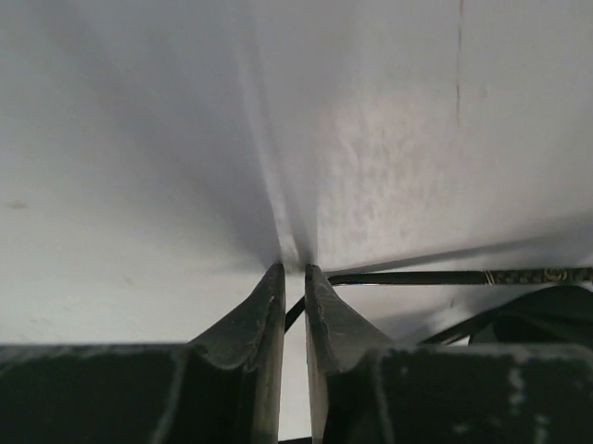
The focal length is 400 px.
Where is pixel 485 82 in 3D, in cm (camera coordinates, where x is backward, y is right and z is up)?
(-9.7, 4.6, 3.4)

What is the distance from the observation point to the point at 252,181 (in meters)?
0.11

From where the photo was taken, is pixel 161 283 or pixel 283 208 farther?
pixel 161 283

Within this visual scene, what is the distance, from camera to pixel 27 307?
151mm

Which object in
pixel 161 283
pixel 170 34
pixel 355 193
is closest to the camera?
pixel 170 34

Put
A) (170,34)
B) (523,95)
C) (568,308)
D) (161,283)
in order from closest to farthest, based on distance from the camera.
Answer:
(170,34) < (523,95) < (161,283) < (568,308)

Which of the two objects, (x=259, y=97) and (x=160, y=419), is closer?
(x=160, y=419)

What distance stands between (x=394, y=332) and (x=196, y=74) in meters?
0.17

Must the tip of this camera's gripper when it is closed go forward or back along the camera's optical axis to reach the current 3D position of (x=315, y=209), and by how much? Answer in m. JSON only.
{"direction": "back", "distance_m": 0.023}

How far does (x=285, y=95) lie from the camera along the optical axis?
0.307ft

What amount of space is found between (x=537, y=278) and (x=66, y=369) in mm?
188

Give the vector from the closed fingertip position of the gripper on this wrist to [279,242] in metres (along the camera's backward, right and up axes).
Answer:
(0.012, -0.005, 0.011)

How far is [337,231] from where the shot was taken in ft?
0.45

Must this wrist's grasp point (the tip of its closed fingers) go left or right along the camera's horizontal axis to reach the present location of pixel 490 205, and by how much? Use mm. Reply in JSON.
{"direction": "right", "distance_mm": 67}

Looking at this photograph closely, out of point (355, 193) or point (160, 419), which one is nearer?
point (160, 419)

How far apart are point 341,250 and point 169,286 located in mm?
66

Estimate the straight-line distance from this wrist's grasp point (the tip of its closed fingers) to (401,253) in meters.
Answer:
0.04

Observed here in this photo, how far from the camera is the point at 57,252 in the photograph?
0.420 ft

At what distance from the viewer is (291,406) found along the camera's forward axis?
0.29 meters

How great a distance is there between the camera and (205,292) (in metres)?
0.16

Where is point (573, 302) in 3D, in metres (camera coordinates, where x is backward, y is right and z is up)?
(-0.182, 0.128, -0.037)

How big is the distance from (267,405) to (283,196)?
0.07 metres

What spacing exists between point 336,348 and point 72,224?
90 millimetres

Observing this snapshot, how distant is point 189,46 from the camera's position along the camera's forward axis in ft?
0.27

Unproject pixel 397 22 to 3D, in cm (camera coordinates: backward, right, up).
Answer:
(-8.3, 2.1, 4.2)

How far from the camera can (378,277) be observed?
6.29 inches

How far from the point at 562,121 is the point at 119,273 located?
0.15m
